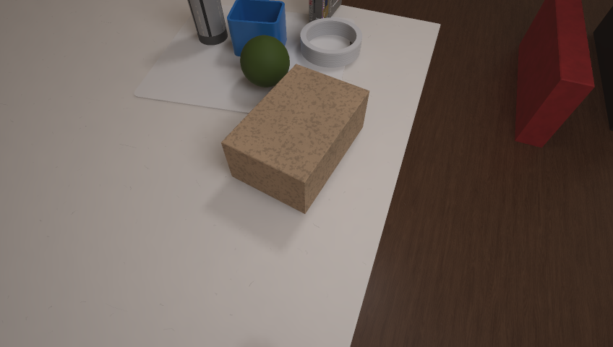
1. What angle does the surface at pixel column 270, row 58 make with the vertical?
40 deg
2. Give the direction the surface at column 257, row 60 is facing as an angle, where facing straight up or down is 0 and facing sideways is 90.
51 deg
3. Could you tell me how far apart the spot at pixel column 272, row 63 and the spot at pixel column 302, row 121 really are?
12.0 centimeters
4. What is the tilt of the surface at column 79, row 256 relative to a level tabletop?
0 deg
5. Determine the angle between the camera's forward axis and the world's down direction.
35 deg
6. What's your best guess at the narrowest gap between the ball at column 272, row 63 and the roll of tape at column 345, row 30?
4.2 centimeters
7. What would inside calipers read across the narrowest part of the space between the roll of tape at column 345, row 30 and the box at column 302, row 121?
8.1 centimeters
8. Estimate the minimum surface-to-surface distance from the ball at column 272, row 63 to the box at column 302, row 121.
2.6 centimeters
